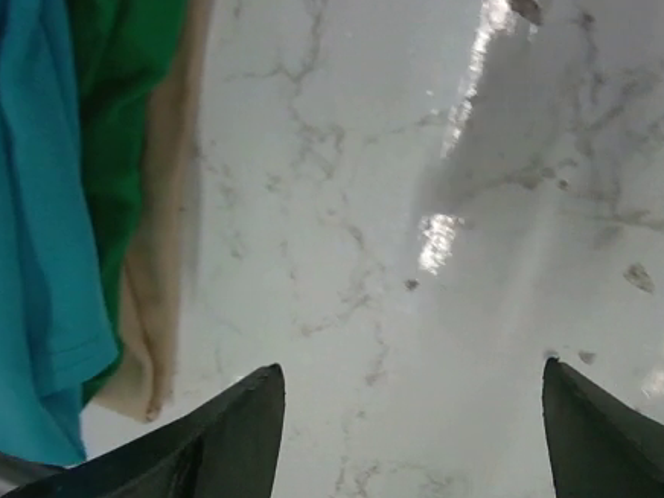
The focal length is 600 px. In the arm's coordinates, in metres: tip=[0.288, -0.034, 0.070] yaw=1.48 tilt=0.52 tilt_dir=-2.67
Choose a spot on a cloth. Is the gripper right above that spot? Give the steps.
Cloth: pixel (15, 322)
Where the gripper would land: (466, 284)
Gap right in the picture ≈ -0.123 m
Gap up in the picture ≈ 0.001 m
Picture right, in the arm's axes = (cos(yaw), sin(yaw)) = (cos(1.48), sin(1.48)) = (0.091, 0.996)
Picture up, in the arm's axes = (-sin(yaw), cos(yaw)) = (-0.996, 0.091)
Move = gap right × picture right + gap up × picture up = -0.123 × (0.091, 0.996) + 0.001 × (-0.996, 0.091) = (-0.012, -0.122) m
Goal = tip + move = (0.288, -0.034) + (-0.012, -0.122) = (0.276, -0.156) m
Distance to move = √((-0.012)² + (-0.122)²) = 0.123 m
Lined up (within 0.02 m)? 0.123 ≥ 0.02, so no
